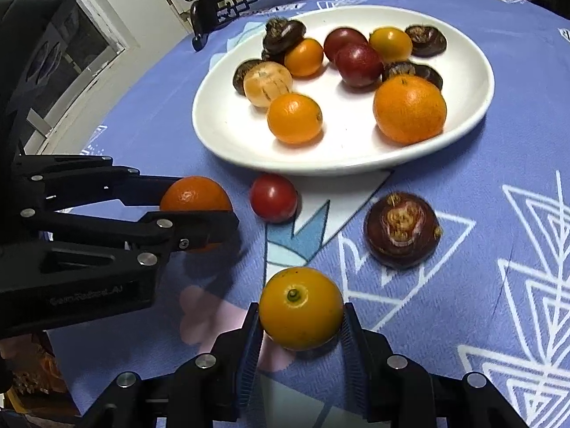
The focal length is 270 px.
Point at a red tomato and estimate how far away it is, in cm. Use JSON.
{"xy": [272, 193], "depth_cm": 15.3}
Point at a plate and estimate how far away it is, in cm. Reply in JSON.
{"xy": [231, 128], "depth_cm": 20.8}
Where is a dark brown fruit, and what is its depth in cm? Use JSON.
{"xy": [402, 229], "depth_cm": 12.6}
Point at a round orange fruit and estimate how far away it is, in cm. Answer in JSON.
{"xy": [409, 107], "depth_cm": 12.8}
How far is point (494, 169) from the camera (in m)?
0.141
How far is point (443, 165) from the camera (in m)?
0.154
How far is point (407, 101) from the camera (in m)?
0.128
